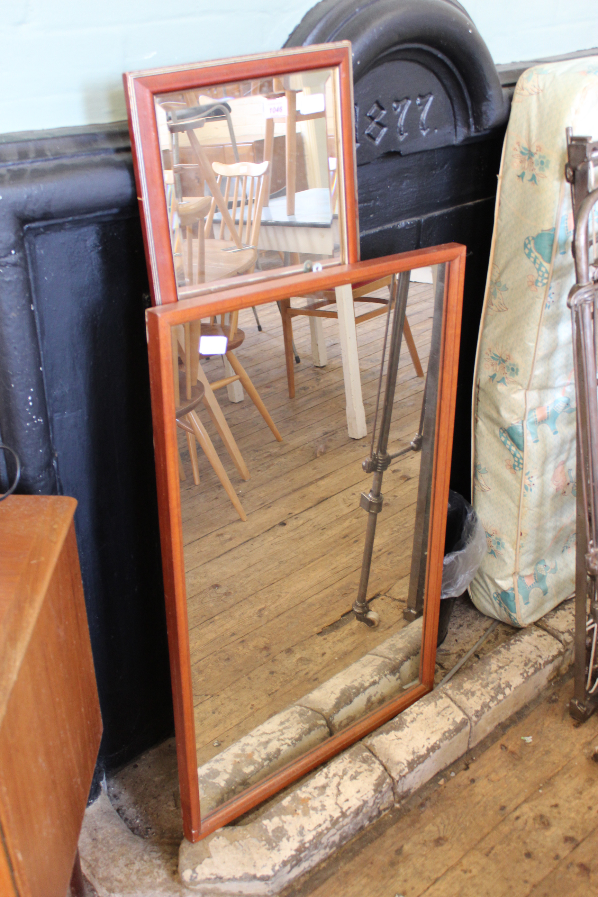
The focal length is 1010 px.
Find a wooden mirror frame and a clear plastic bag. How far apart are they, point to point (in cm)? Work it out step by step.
Wooden mirror frame: at (173, 508), depth ≈ 149.7 cm
Clear plastic bag: at (462, 546), depth ≈ 205.7 cm
Difference across the image ≈ 52.9 cm
Depth difference = 205.7 − 149.7 = 56.0 cm
Total distance = √(difference across the image² + depth difference²) = √(52.9² + 56.0²) = 77.0 cm
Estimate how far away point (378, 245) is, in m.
1.861
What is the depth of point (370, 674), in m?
1.930
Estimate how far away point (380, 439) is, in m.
1.825
